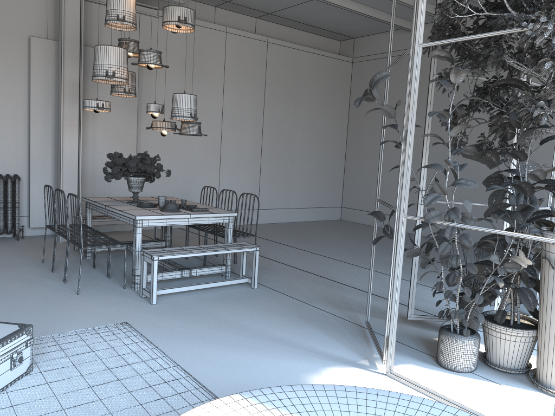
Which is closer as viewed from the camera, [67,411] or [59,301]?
[67,411]

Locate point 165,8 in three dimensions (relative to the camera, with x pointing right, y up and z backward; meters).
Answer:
(-1.36, 2.43, -5.84)

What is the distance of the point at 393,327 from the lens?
333 cm

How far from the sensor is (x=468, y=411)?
2.90 m

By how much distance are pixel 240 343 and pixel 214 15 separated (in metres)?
7.59

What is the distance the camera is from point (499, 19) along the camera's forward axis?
3030mm

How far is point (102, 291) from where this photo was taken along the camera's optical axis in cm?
492

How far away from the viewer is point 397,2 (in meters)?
8.14

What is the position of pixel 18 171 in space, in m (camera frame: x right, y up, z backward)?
(-3.94, 0.55, -7.31)

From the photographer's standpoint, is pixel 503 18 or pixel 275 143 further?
pixel 275 143

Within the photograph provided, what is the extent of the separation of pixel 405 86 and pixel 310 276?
19.4 feet

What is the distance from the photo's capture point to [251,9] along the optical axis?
9.55 metres

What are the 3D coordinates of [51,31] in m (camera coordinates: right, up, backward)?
(-3.45, 2.71, -7.35)

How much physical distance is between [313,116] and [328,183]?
64.5 inches

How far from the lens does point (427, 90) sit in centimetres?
981

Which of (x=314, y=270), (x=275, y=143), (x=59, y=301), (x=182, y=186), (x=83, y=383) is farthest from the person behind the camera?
(x=275, y=143)

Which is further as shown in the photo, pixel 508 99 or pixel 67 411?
pixel 508 99

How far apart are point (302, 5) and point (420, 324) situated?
6.78 meters

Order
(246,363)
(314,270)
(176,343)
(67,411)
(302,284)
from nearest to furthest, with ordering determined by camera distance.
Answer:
(67,411) → (246,363) → (176,343) → (302,284) → (314,270)

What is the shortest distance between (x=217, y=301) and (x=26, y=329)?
2031 mm

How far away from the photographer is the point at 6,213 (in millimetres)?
7093

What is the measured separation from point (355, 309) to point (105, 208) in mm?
3021

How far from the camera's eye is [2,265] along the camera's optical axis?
5.67 meters
